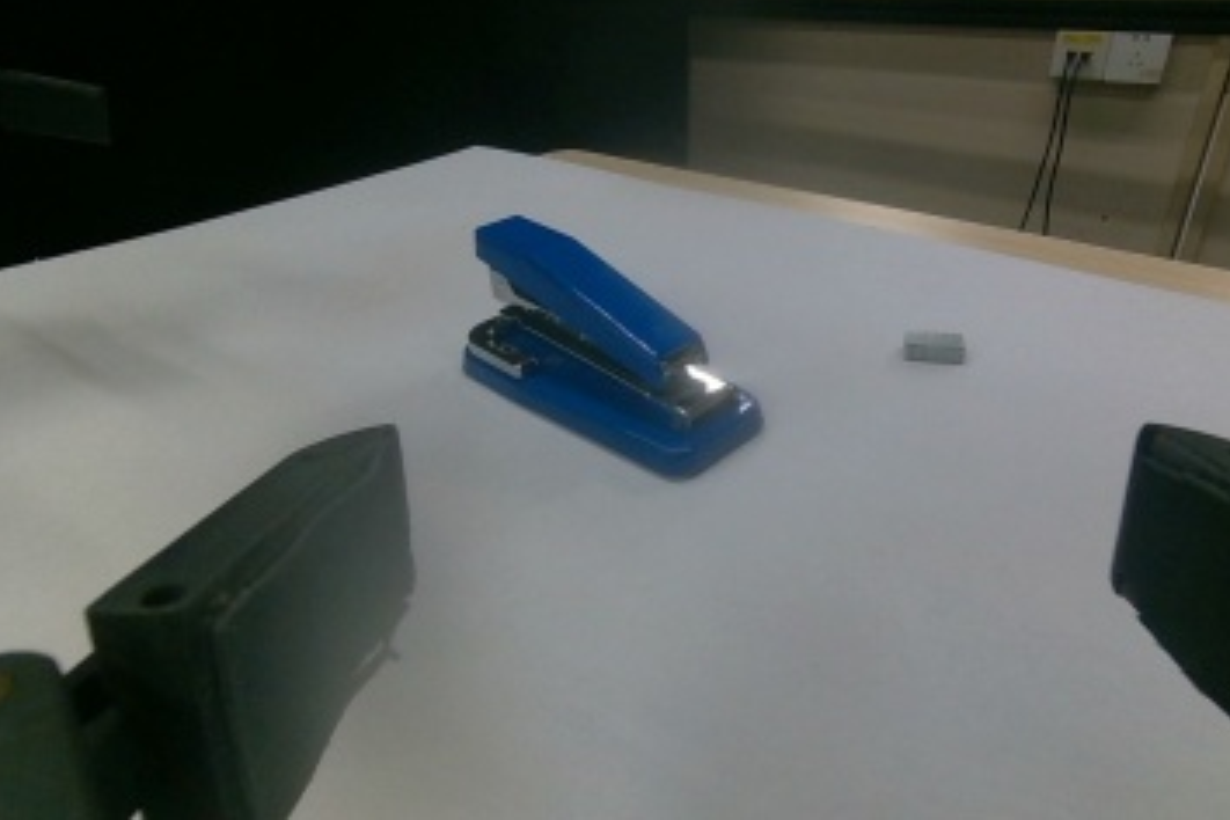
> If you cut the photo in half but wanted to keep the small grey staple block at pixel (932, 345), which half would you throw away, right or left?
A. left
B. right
A
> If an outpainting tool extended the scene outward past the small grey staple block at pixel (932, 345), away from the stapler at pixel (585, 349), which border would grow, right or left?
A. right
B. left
A
